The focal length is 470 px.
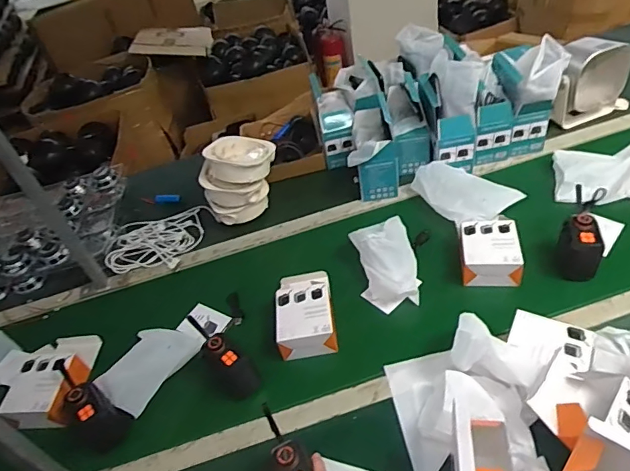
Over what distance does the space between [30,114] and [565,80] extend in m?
2.513

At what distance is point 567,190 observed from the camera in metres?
1.027

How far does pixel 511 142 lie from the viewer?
3.696ft

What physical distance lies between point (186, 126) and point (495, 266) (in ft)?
6.422

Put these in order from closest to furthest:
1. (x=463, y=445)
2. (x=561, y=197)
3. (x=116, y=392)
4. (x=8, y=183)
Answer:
(x=463, y=445), (x=116, y=392), (x=561, y=197), (x=8, y=183)

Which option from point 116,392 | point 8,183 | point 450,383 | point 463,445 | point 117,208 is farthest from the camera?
point 8,183

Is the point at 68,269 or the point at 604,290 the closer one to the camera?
the point at 604,290

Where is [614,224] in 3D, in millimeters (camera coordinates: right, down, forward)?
(607, -22, 956)

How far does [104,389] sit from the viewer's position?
0.833 meters

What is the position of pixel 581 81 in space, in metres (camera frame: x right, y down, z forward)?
(0.657, -0.379, 1.166)

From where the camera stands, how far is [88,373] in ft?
3.065

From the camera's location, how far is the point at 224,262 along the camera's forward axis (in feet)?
3.535

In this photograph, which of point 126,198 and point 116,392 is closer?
point 116,392

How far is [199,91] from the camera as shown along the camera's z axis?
2383mm

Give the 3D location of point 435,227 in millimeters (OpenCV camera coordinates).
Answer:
(262, -18, 1025)

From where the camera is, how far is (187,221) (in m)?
1.204

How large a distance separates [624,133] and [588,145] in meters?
0.093

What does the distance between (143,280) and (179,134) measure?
1.449 m

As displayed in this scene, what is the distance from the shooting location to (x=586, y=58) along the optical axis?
3.544 feet

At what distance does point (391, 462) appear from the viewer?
27.37 inches

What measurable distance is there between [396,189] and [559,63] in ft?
1.442

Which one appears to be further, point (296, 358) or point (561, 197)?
point (561, 197)

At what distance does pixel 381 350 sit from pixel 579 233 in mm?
407
